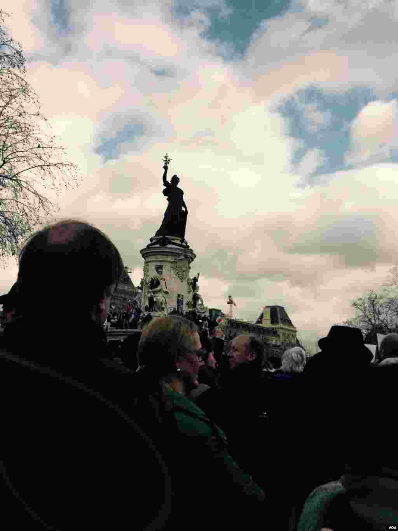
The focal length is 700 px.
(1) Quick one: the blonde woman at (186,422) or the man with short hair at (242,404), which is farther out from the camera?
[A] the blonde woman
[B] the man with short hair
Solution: B
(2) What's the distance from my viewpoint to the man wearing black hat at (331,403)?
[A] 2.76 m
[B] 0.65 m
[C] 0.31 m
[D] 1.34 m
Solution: A
